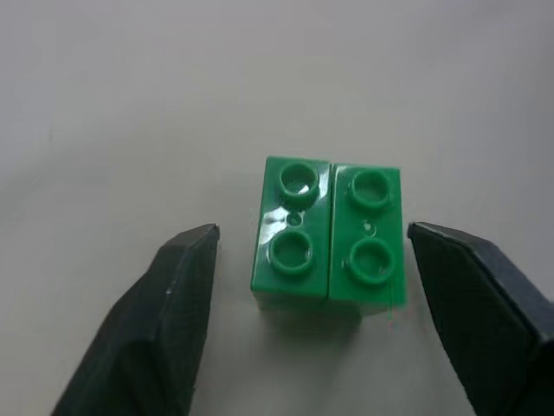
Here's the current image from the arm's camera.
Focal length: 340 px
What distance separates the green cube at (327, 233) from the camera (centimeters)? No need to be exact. Measured from the camera, the green cube at (327, 233) is 8 centimeters away.
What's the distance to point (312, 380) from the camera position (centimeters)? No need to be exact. In camera coordinates, point (312, 380) has a depth of 9 centimeters.
